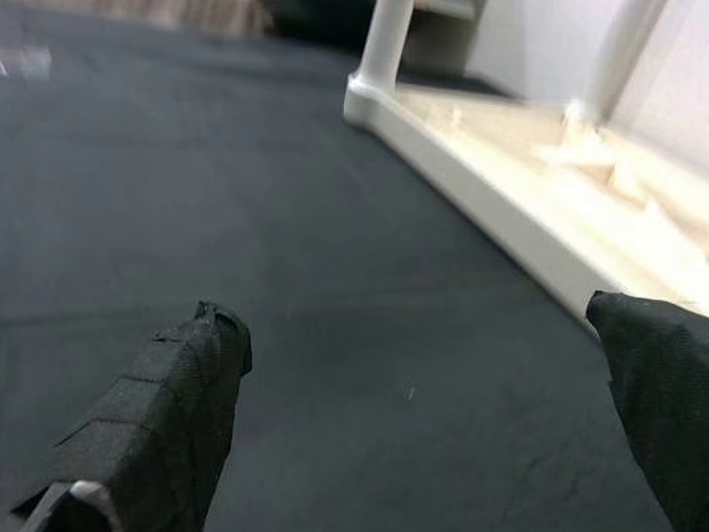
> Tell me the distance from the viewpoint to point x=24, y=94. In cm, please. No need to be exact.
42cm
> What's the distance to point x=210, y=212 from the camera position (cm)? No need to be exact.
35cm
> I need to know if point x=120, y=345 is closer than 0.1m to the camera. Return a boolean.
False
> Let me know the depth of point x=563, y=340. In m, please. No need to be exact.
0.32m
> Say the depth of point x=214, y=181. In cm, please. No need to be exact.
38cm
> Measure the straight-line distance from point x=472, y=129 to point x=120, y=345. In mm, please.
408mm
